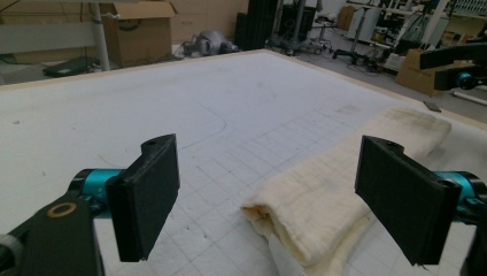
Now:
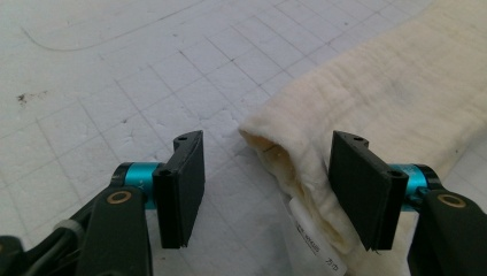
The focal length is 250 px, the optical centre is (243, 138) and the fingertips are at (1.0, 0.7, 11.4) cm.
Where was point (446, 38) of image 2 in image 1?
[352, 155]
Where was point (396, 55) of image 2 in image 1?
[325, 165]
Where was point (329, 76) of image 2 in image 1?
[288, 176]
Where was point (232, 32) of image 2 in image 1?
[228, 155]
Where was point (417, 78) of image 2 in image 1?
[339, 177]
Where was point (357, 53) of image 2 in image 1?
[303, 165]
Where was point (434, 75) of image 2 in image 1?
[348, 175]
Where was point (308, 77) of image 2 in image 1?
[276, 178]
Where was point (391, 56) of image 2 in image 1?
[322, 166]
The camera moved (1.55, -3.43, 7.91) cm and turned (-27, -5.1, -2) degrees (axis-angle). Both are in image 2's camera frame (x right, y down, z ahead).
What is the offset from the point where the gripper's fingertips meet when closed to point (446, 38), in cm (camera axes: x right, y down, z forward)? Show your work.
In image 1: (352, 155)
Lens distortion: small
Without the rotation = (352, 155) rotated by (27, 5.1, 2) degrees = (392, 34)
Shift in x = 392 - 446 = -54 px
Pixels from centre = 392 - 243 = 149 px
Depth = (focal length * move right - pixels from centre * move ahead) / shift = (250 * 1.55 - 149 * 7.91) / (-54) = (387.5 - 1178.59) / (-54) = -791.09 / (-54) = 14.6 cm
Right of the camera = (x - centre x) * depth / focal length = (446 - 243) * 14.6 / 250 = 11.9 cm
Down from the camera = (y - centre y) * depth / focal length = (38 - 138) * 14.6 / 250 = -5.8 cm
Offset = (right, down, depth) - fingertips = (11.9, -5.8, 14.6) - (1.0, 0.7, 11.4) = (10.9, -6.5, 3.2) cm
Would the fingertips close on that exact spot? no
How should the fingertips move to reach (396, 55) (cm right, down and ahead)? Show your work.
In image 1: (325, 165)
Lens distortion: small
Without the rotation = (325, 165) rotated by (27, 5.1, 2) degrees = (358, 45)
Shift in x = 358 - 396 = -38 px
Pixels from centre = 358 - 243 = 115 px
Depth = (focal length * move right - pixels from centre * move ahead) / shift = (250 * 1.55 - 115 * 7.91) / (-38) = (387.5 - 909.65) / (-38) = -522.15 / (-38) = 13.7 cm
Right of the camera = (x - centre x) * depth / focal length = (396 - 243) * 13.7 / 250 = 8.4 cm
Down from the camera = (y - centre y) * depth / focal length = (55 - 138) * 13.7 / 250 = -4.5 cm
Offset = (right, down, depth) - fingertips = (8.4, -4.5, 13.7) - (1.0, 0.7, 11.4) = (7.4, -5.2, 2.3) cm
Would the fingertips close on that exact spot? no
